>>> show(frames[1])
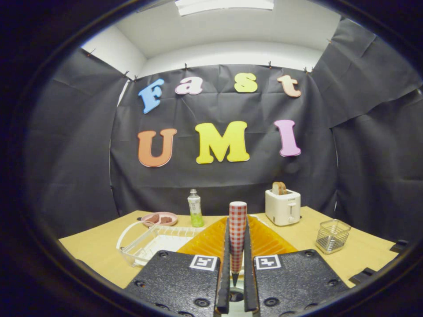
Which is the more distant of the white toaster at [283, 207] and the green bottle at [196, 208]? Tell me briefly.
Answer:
The green bottle lies farther out.
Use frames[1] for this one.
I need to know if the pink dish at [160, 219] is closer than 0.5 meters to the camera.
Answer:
No.
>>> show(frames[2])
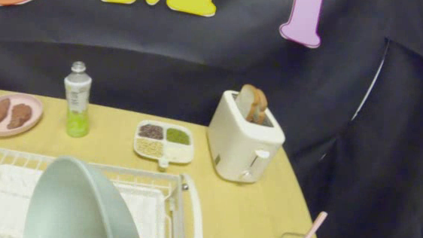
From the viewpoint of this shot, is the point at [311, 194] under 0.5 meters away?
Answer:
No.
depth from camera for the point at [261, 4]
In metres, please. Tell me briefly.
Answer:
Somewhere near 0.699 meters.
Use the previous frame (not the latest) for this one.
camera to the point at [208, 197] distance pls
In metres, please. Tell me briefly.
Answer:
0.894 meters from the camera.
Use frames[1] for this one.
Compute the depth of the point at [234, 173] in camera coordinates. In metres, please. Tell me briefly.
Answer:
About 0.904 meters.
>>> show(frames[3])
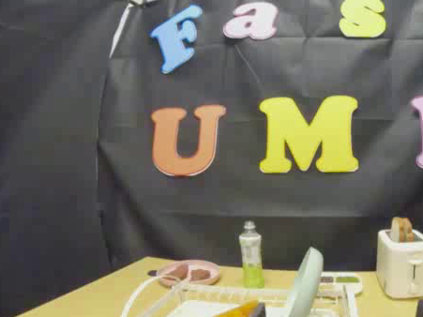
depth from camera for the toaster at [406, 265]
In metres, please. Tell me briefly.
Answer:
Close to 0.559 meters.
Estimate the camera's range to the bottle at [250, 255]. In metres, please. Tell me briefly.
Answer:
Close to 0.806 meters.
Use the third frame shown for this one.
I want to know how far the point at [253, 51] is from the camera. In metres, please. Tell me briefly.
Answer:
1.142 meters from the camera.
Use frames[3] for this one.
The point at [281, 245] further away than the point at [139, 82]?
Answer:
No.
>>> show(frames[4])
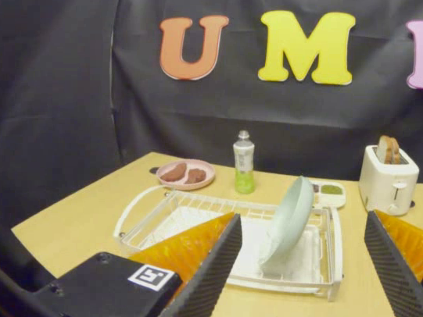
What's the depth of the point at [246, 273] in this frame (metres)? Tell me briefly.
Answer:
It's 0.443 meters away.
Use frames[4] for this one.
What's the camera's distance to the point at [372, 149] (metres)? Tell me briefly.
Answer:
0.680 meters, roughly.
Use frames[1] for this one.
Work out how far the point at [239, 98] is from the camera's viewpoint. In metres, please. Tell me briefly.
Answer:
It's about 0.969 meters away.
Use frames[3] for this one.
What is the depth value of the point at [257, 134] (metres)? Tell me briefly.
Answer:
Depth: 1.097 meters.
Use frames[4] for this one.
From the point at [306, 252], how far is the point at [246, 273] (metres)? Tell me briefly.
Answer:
It comes to 0.145 meters.
